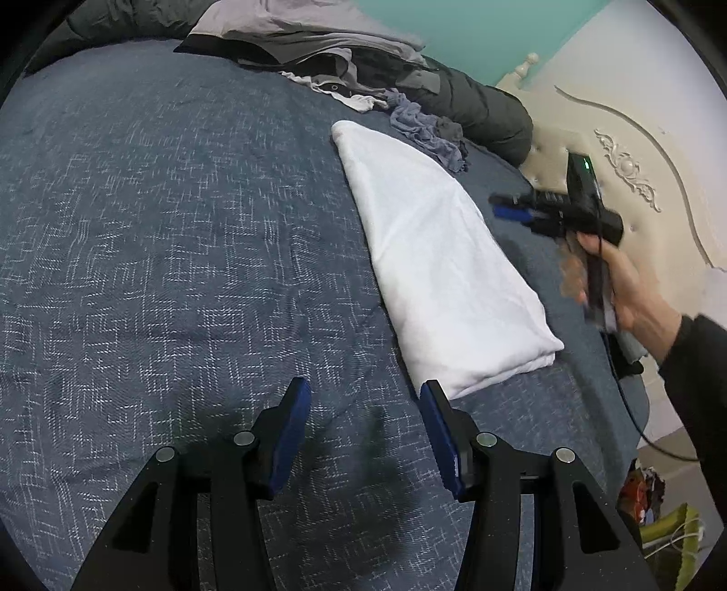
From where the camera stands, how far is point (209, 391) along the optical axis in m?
0.119

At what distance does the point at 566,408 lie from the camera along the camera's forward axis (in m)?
0.278

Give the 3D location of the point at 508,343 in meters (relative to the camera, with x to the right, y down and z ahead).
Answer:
(0.123, 0.030, 0.213)

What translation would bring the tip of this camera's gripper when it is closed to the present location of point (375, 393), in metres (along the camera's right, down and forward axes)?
(0.007, 0.020, 0.042)

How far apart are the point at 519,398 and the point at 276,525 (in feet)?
0.817

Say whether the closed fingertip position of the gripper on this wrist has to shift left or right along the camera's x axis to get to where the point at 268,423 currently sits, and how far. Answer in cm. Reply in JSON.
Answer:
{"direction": "left", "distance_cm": 3.1}

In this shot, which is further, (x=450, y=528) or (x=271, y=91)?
(x=271, y=91)

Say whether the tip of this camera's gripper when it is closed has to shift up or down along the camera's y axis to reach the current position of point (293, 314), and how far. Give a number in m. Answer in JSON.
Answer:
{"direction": "up", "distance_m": 0.031}

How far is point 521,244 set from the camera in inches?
18.90

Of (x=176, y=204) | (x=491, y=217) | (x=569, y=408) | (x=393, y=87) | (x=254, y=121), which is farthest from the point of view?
(x=393, y=87)

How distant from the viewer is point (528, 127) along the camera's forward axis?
761 millimetres

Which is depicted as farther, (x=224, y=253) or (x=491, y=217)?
(x=491, y=217)

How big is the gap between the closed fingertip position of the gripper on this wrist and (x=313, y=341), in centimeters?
4.7

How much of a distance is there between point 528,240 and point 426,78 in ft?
1.871

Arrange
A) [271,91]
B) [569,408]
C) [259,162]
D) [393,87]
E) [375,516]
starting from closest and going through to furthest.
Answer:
[375,516], [259,162], [569,408], [271,91], [393,87]

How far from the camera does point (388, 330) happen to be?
205 millimetres

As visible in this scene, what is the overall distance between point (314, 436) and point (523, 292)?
28.8 centimetres

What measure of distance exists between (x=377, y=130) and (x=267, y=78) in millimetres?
228

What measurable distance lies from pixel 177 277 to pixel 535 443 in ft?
1.078

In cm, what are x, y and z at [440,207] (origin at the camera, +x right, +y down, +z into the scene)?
(9.7, -12.8, 33.0)

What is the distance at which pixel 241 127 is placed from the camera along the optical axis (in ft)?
0.747

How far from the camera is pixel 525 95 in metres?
0.827

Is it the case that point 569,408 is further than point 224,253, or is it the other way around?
point 569,408

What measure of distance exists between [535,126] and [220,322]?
130.3 cm

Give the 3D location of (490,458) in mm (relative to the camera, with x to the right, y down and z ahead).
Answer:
(37, 43, 66)

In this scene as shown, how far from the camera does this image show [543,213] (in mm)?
278

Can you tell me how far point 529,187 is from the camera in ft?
2.815
